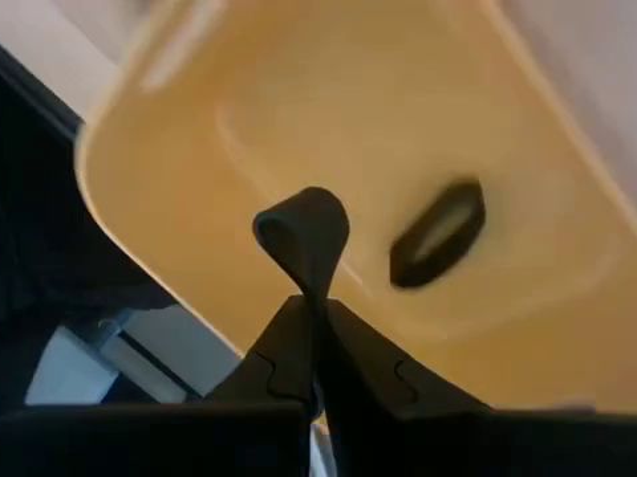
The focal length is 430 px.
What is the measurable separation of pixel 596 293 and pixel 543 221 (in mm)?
40

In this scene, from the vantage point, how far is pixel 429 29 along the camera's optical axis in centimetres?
16.3

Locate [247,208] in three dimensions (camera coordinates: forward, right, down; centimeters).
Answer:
(21.3, -3.6, -1.5)

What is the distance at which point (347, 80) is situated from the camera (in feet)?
0.593

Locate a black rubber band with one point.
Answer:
(305,245)

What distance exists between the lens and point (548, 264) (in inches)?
7.95

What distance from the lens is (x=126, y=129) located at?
148 mm

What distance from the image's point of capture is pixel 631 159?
172 mm

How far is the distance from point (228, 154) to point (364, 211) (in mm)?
72

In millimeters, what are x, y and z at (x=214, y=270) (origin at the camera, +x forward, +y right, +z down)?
(185, -46, 14)

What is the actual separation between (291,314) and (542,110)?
13.4 cm

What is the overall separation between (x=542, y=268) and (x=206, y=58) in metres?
0.170

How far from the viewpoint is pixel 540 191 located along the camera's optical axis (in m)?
0.185

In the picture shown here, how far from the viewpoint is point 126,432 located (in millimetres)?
34

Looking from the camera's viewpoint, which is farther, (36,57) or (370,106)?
(36,57)

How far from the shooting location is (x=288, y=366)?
0.225 feet

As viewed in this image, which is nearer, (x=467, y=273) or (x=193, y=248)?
(x=193, y=248)

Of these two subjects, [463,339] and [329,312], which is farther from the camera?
[463,339]
